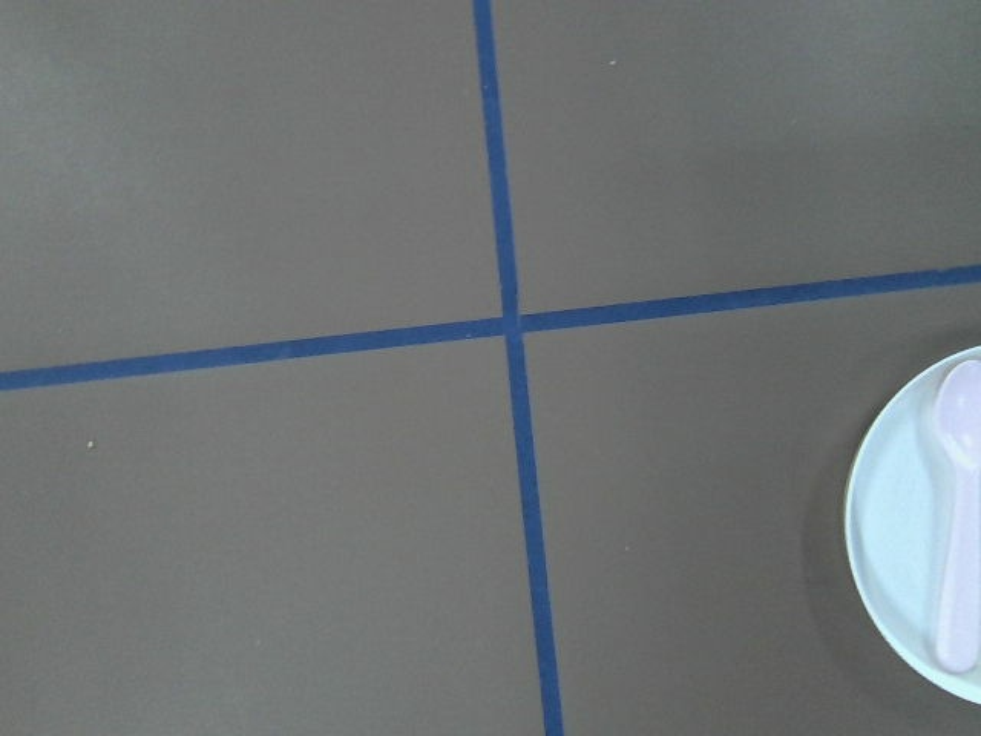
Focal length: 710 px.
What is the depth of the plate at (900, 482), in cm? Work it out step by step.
True span ≈ 15.1 cm
Edge pixels: (912, 379), (912, 667)
Span in pixels = 667 - 379 = 288 px
Depth = focal length · true span / span in pixels = 710 · 15.1 / 288 = 37.2 cm
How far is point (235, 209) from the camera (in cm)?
39.0
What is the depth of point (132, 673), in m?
0.377
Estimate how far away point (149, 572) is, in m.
0.380
